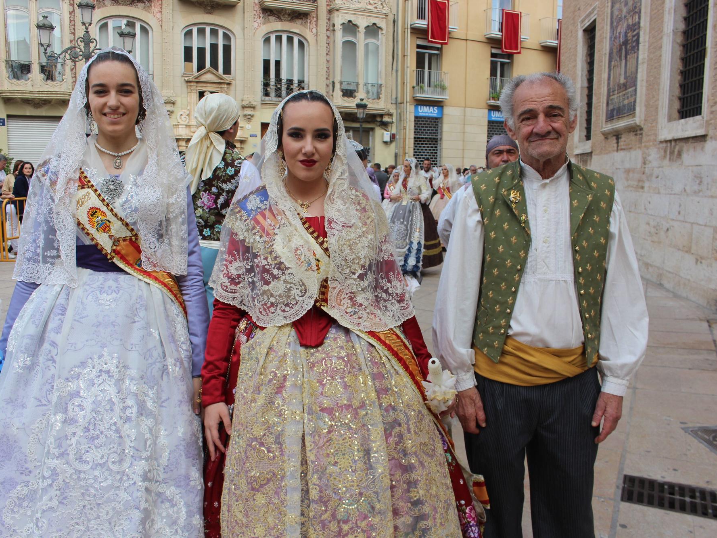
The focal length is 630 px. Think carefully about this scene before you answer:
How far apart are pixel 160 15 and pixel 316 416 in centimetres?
2383

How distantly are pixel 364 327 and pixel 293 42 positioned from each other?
24.7 meters

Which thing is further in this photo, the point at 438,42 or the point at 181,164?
the point at 438,42

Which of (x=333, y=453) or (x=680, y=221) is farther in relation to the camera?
(x=680, y=221)

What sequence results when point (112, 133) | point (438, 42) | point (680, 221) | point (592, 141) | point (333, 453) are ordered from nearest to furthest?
1. point (333, 453)
2. point (112, 133)
3. point (680, 221)
4. point (592, 141)
5. point (438, 42)

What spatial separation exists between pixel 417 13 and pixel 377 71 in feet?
10.5

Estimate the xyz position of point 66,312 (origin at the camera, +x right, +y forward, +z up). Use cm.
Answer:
(-99, 210, -15)

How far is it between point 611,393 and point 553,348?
10.1 inches

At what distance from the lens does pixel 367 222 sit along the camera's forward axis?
214cm

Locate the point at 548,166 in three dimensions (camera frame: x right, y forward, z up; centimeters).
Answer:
(63, 209, 34)

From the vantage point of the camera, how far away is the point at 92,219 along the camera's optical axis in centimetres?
218

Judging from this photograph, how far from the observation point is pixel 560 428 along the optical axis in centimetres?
210

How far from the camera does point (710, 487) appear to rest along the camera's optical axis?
10.4 feet

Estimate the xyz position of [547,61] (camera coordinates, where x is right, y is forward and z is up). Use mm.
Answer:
(8998, 30128, 9869)

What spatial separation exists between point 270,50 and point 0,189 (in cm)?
1479

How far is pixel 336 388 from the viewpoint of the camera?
6.22 ft

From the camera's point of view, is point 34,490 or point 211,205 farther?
point 211,205

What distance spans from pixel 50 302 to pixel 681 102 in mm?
8234

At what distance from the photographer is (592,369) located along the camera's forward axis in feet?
7.03

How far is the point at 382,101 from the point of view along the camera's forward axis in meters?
26.2

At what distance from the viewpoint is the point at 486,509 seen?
2.24 meters

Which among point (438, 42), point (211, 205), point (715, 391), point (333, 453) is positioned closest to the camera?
point (333, 453)

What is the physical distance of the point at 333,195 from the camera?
2122mm
